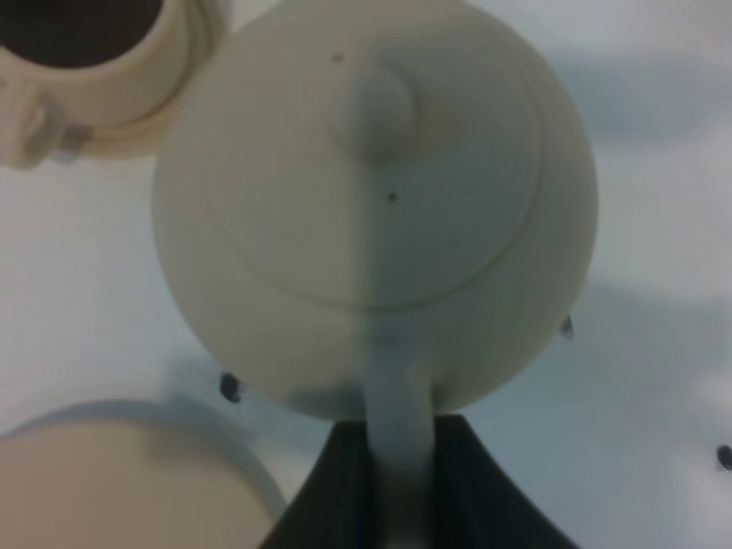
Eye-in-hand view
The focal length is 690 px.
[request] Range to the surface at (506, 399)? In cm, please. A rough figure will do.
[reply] about 24cm
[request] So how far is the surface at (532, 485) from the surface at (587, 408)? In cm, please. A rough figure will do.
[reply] about 3cm
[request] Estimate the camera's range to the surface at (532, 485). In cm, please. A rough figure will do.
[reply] about 23cm
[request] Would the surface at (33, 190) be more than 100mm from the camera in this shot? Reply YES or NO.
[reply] YES
